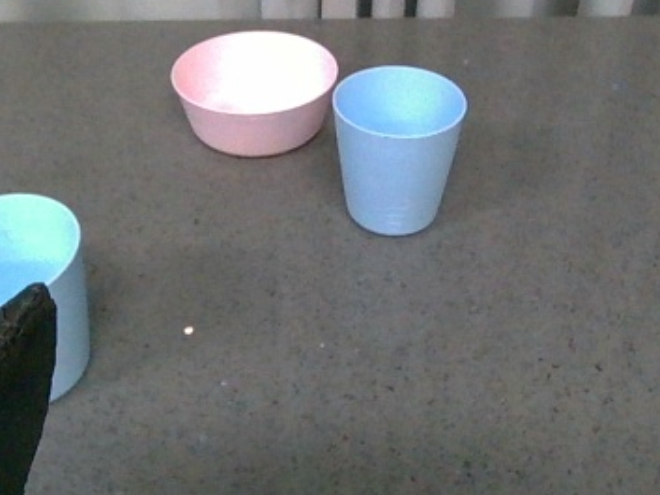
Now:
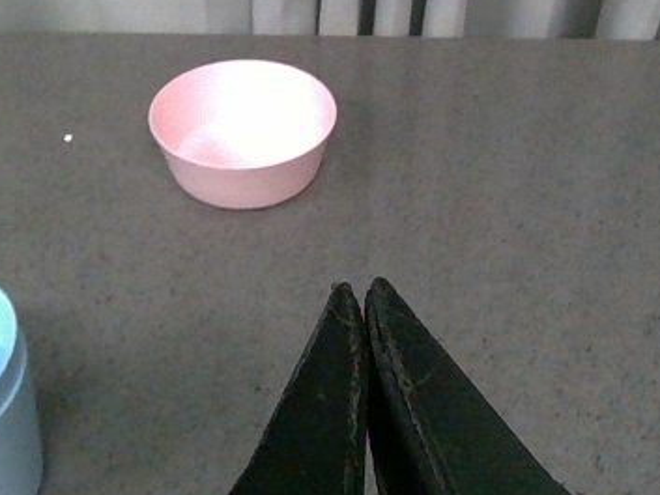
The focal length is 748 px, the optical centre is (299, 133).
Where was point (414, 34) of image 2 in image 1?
[408, 15]
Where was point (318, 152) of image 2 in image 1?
[324, 102]
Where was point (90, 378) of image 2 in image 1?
[126, 288]
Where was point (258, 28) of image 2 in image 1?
[266, 14]
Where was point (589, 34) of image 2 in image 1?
[571, 12]
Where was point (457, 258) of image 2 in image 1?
[448, 192]
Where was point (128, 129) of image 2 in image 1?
[150, 97]
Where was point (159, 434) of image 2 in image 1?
[188, 328]
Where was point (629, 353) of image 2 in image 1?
[600, 262]
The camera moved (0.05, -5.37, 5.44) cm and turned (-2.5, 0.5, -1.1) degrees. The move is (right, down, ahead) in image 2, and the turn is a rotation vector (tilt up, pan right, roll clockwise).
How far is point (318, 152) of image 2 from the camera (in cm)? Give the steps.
Same point in image 1: (324, 102)
Lens distortion: small
Without the rotation = (324, 102) rotated by (2.5, -0.5, 1.1) degrees = (318, 70)
Shift in y = 70 - 152 = -82 px
Pixels from centre = 70 - 133 = -63 px
Depth = (focal length * move down - pixels from centre * move ahead) / shift = (748 * (-5.37) - (-63) * 5.44) / (-82) = (-4016.76 - (-342.72)) / (-82) = -3674.04 / (-82) = 44.8 cm
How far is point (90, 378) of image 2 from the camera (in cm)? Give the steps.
Same point in image 1: (126, 288)
Lens distortion: small
Without the rotation = (126, 288) rotated by (2.5, -0.5, 1.1) degrees = (118, 251)
Shift in y = 251 - 378 = -127 px
Pixels from centre = 251 - 133 = 118 px
Depth = (focal length * move down - pixels from centre * move ahead) / shift = (748 * (-5.37) - 118 * 5.44) / (-127) = (-4016.76 - 641.92) / (-127) = -4658.68 / (-127) = 36.7 cm
